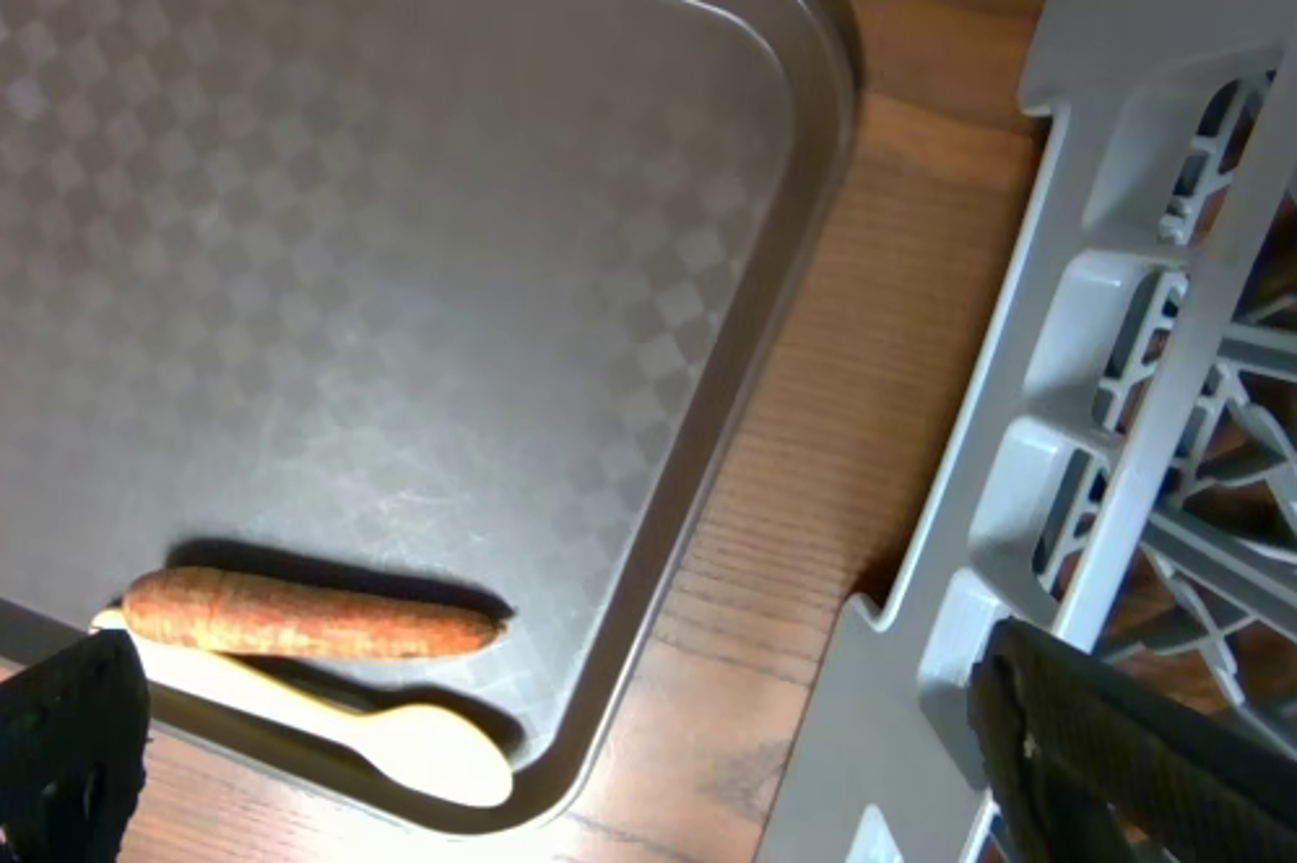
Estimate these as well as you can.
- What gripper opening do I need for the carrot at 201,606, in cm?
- Just about 2.3 centimetres.
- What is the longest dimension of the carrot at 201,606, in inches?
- Somewhere around 4.6 inches.
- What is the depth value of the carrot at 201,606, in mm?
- Estimated at 275 millimetres.
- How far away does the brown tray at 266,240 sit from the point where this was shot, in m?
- 0.273 metres.
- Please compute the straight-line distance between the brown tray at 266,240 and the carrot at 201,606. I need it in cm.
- ~12.2 centimetres
